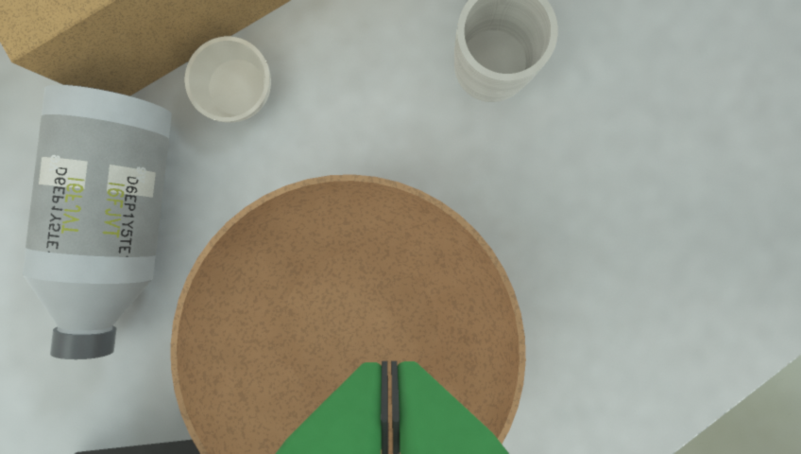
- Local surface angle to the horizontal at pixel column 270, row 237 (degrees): 54°
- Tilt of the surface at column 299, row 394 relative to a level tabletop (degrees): 37°
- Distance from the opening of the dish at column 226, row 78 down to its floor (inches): 0.6 inches
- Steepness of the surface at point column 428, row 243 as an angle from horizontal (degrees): 47°
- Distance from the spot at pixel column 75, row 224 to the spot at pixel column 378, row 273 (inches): 6.3 inches
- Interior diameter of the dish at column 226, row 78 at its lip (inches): 1.8 inches
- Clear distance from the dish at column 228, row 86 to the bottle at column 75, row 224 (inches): 0.5 inches
